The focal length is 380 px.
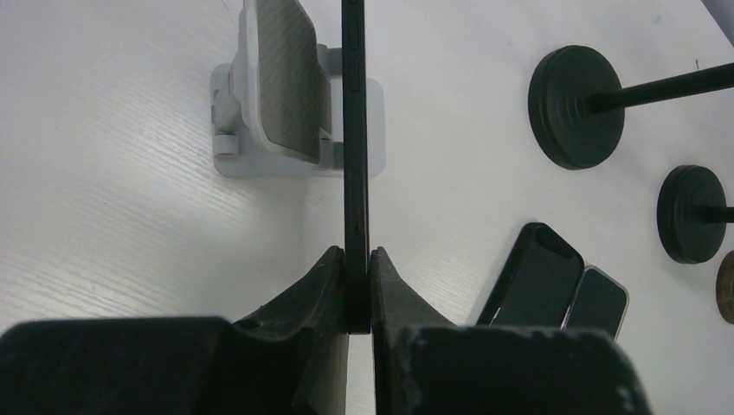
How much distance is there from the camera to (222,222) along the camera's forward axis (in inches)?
8.73

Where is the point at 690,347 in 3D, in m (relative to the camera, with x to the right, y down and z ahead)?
(0.370, 0.158, 0.431)

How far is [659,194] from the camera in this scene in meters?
0.40

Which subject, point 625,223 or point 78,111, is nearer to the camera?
point 78,111

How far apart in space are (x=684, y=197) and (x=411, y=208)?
1.077 feet

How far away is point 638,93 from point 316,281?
1.031 feet

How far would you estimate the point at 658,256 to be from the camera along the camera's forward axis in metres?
0.40

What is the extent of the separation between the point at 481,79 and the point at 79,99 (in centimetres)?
26.9

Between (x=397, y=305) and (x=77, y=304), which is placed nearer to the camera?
(x=397, y=305)

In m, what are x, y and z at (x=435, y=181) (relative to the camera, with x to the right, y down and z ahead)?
(0.048, -0.022, 0.284)

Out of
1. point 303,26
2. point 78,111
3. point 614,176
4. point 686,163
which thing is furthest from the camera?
point 686,163

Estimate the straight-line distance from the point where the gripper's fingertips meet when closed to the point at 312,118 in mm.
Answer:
59

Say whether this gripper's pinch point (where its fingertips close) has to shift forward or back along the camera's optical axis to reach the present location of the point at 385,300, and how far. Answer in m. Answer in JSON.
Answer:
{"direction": "back", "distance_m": 0.061}

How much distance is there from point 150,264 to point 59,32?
12.8 cm

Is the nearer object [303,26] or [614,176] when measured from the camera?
[303,26]

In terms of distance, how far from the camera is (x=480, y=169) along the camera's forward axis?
30.2 cm

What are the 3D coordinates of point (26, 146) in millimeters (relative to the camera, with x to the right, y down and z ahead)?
(-172, -32, 185)

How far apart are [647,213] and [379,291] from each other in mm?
419

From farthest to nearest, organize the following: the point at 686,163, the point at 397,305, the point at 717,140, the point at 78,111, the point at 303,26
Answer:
the point at 717,140 → the point at 686,163 → the point at 78,111 → the point at 303,26 → the point at 397,305

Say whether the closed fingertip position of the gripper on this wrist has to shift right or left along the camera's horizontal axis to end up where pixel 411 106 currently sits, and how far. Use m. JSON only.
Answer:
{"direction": "right", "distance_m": 0.034}

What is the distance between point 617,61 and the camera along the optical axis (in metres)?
0.38

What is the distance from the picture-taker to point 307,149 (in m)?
0.15

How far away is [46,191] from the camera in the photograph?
188 millimetres

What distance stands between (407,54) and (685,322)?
1.445 feet

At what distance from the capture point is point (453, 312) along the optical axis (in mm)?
291

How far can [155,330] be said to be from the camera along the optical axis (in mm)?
33

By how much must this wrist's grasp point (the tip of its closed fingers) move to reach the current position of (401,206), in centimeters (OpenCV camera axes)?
(2.6, -2.0, 12.2)
